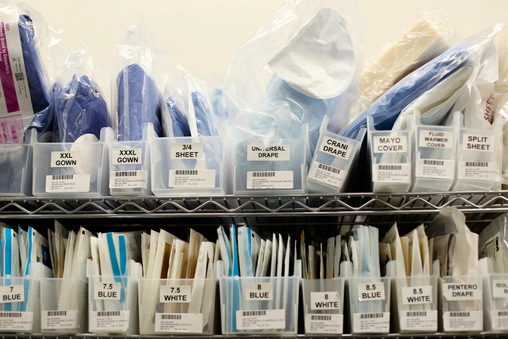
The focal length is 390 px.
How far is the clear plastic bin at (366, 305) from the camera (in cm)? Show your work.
Edge pixels: (368, 277), (368, 333)
Real size ≈ 12.2 cm
Size in pixels = 333 − 277 = 56 px
Distance from the camera = focal length × real size ÷ size in pixels = 390 × 12.2 ÷ 56 = 85.0 cm
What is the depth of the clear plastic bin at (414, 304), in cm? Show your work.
Edge pixels: (415, 276), (415, 332)
Real size ≈ 12.1 cm
Size in pixels = 332 − 276 = 56 px
Distance from the camera = focal length × real size ÷ size in pixels = 390 × 12.1 ÷ 56 = 84.3 cm
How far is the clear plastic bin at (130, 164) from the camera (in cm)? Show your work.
Edge pixels: (145, 125), (149, 195)
Real size ≈ 16.5 cm
Size in pixels = √((149 − 145)² + (195 − 125)²) = 70 px
Distance from the camera = focal length × real size ÷ size in pixels = 390 × 16.5 ÷ 70 = 91.9 cm
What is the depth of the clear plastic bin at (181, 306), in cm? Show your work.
Edge pixels: (138, 306), (214, 306)
Real size ≈ 16.9 cm
Size in pixels = 214 − 138 = 76 px
Distance from the camera = focal length × real size ÷ size in pixels = 390 × 16.9 ÷ 76 = 86.7 cm
